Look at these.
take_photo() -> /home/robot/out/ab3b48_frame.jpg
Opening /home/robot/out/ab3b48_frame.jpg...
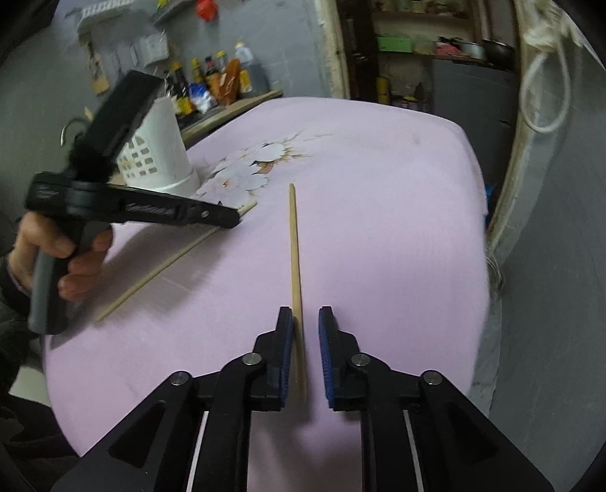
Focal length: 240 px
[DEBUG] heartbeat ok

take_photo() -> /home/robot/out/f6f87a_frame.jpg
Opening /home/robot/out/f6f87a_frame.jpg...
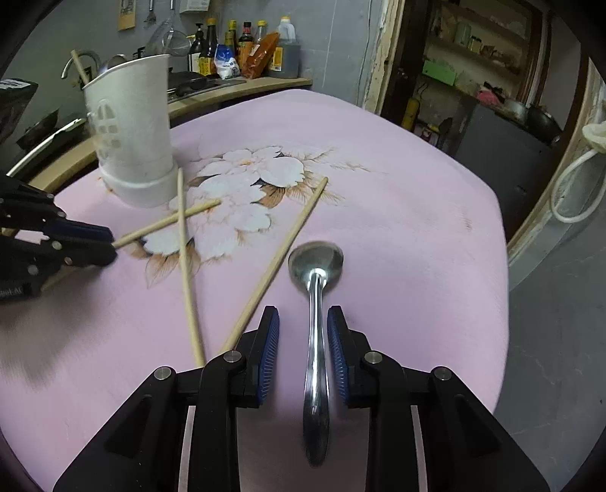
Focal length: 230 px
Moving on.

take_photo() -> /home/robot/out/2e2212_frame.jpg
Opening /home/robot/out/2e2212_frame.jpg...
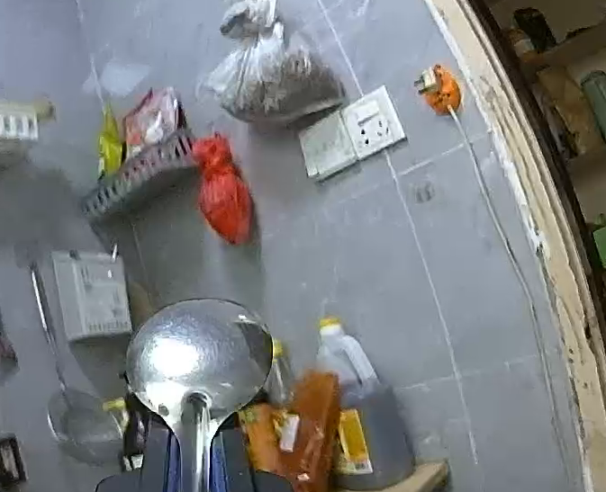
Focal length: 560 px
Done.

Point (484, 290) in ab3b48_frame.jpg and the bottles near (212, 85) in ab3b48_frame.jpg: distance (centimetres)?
113.4
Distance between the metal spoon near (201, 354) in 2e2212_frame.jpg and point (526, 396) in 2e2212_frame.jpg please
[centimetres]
69.7
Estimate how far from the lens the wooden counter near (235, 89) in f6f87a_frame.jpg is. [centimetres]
48.9
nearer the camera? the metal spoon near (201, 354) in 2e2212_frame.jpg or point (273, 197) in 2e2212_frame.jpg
metal spoon near (201, 354) in 2e2212_frame.jpg
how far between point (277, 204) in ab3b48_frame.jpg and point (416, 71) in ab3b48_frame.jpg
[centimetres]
204.3
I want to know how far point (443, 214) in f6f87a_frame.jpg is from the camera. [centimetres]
19.8
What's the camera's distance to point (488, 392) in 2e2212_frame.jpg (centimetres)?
73.0
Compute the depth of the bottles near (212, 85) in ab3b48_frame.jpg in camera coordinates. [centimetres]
81.0
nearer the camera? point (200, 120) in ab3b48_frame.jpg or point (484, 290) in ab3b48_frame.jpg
point (484, 290) in ab3b48_frame.jpg
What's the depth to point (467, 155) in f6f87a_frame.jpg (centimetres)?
79.1
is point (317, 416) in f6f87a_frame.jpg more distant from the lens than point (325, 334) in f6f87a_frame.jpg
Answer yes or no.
No
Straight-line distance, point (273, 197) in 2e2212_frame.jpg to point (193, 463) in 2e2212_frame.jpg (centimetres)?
83.7
